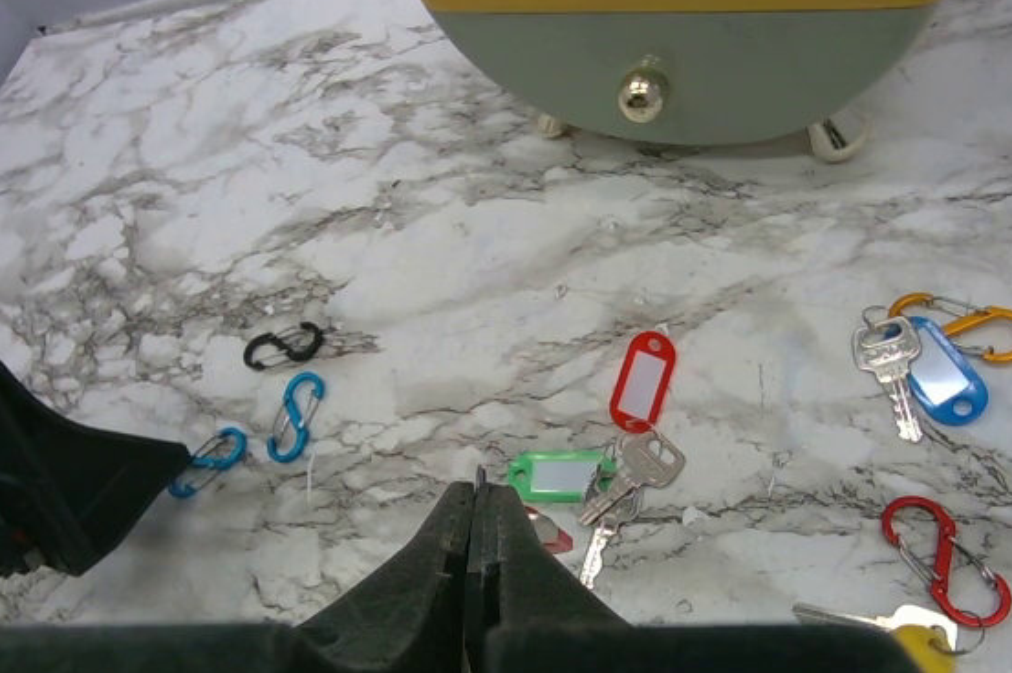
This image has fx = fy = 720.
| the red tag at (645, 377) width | 2.2 centimeters. |
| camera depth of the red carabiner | 25.2 centimeters. |
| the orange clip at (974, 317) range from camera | 28.5 centimeters. |
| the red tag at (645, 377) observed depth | 32.2 centimeters. |
